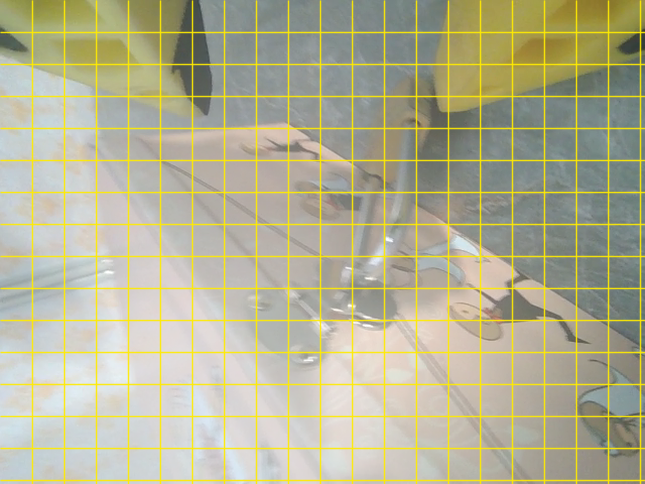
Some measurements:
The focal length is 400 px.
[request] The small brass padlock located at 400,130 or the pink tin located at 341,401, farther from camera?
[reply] Of the two, the small brass padlock located at 400,130 and the pink tin located at 341,401, the farther is the small brass padlock.
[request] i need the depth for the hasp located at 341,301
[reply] From the lens, the hasp located at 341,301 is about 3.4 inches away.
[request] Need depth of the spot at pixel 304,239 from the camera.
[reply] The spot at pixel 304,239 lies at roughly 4.3 inches from the camera.
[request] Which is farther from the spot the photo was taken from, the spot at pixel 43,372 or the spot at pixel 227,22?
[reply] Comparing how far the spot at pixel 43,372 and the spot at pixel 227,22 are from the camera, the farther is the spot at pixel 43,372.
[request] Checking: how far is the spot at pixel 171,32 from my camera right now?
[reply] The spot at pixel 171,32 is at a depth of 2.8 inches.
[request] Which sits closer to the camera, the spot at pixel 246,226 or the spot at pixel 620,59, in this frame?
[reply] Of the spot at pixel 246,226 and the spot at pixel 620,59, the shallower in depth is the spot at pixel 620,59.
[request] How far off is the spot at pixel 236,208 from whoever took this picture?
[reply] The spot at pixel 236,208 appears at a camera distance of 4.6 inches.
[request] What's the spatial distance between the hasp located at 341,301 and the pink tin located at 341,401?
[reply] The distance of the hasp located at 341,301 from the pink tin located at 341,401 is about 0.9 inches.
